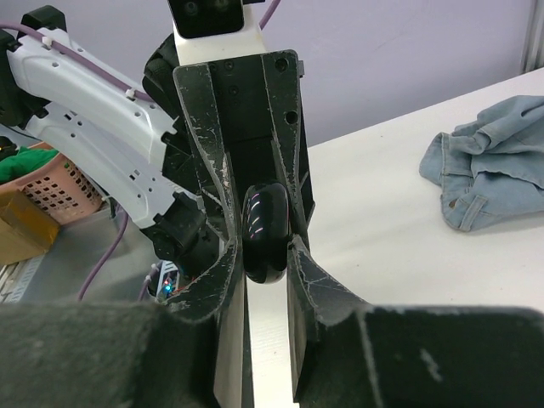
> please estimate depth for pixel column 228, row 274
Somewhere near 9.8 cm.
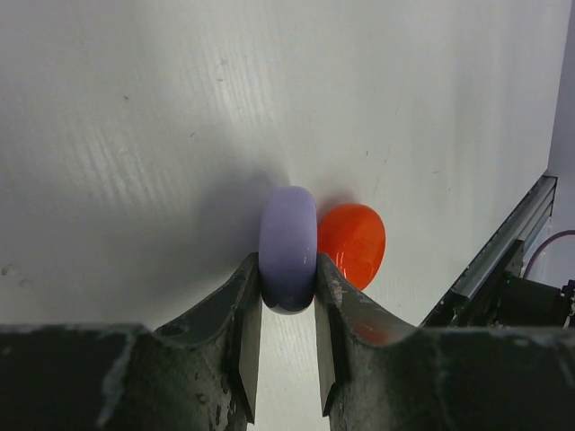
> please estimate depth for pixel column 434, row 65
Somewhere near 23.2 cm.
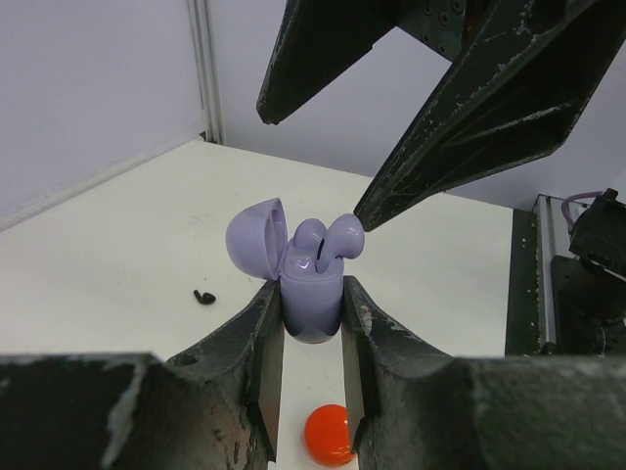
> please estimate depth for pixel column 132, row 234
Somewhere near 56.6 cm.
